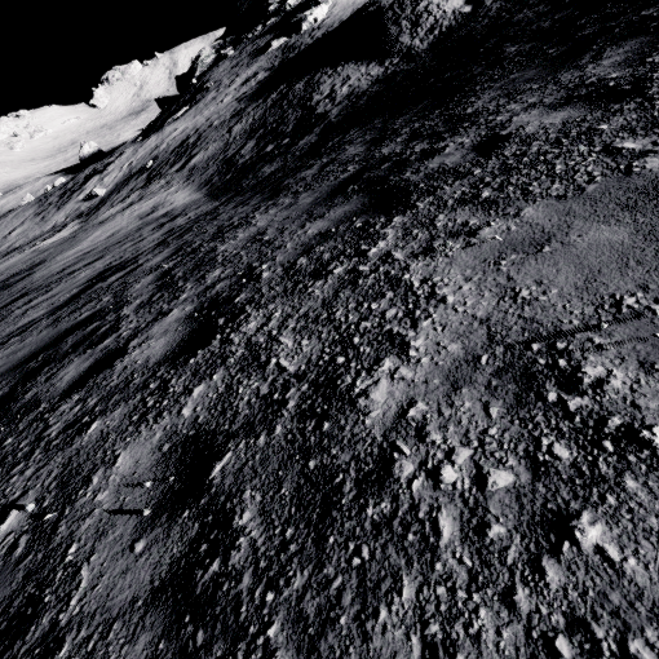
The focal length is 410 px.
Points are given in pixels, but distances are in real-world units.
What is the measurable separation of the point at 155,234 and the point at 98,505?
1006 cm

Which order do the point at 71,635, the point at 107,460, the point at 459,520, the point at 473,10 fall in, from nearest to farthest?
1. the point at 459,520
2. the point at 71,635
3. the point at 107,460
4. the point at 473,10

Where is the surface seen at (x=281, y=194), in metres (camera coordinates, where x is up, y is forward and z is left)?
(2.40, 7.11, 0.87)

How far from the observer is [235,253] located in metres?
4.70

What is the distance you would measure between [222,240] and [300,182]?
7.43 ft

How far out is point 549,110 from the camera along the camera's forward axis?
419 cm

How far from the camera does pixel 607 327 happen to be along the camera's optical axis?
1551 millimetres

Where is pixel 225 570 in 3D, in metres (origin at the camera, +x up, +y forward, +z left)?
(-0.74, 1.32, 0.33)

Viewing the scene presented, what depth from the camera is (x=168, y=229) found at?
10.5m

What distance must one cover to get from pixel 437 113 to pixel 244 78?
3552cm

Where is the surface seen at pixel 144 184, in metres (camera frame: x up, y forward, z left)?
(8.57, 22.99, 10.91)

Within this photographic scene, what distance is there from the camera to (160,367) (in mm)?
2761

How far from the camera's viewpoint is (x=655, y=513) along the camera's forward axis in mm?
1039

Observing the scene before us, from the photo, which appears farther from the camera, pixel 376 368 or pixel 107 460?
pixel 107 460

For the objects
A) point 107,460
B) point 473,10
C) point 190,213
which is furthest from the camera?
point 473,10

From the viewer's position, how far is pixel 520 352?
1611mm

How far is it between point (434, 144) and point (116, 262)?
717 centimetres

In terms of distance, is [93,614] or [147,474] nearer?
[93,614]

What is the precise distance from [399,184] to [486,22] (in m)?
13.4

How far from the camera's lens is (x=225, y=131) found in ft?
72.7

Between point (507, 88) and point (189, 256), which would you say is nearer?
point (189, 256)

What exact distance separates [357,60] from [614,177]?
814 inches

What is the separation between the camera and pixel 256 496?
151cm
